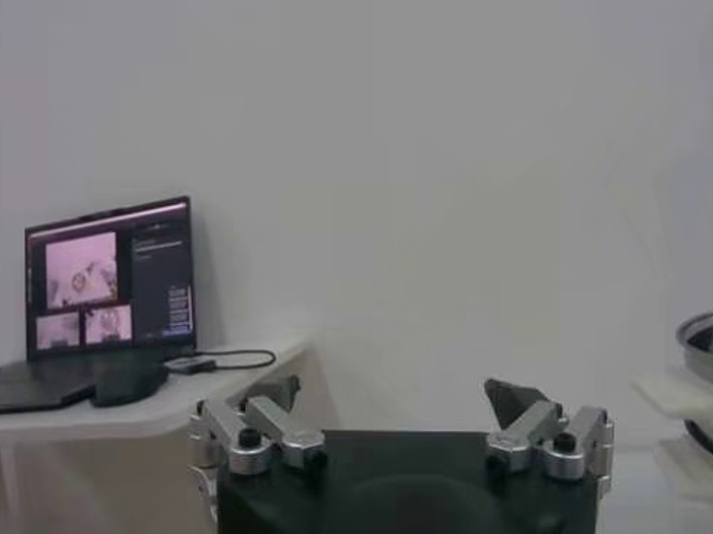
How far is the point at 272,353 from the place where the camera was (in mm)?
633

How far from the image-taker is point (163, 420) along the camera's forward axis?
1.492 ft

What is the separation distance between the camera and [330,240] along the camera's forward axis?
0.757 metres

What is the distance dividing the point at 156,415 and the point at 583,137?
62.3cm

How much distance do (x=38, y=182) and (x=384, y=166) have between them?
0.679m

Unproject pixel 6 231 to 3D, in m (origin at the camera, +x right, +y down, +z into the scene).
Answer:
(-0.685, -0.069, 0.956)

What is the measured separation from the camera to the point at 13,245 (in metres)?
0.951

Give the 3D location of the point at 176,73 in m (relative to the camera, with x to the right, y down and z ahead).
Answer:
(-0.310, -0.334, 0.833)

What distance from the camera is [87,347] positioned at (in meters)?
0.834

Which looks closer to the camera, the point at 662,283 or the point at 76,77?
the point at 662,283

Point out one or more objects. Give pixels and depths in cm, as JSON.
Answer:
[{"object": "laptop", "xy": [112, 274], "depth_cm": 83.3}]

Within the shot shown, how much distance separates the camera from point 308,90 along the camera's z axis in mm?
763

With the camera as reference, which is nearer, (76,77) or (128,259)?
(128,259)

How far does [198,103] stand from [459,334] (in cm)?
57.9

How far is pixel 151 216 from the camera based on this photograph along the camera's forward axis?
2.687 ft

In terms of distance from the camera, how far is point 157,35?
0.841 meters

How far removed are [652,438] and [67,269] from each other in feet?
3.192
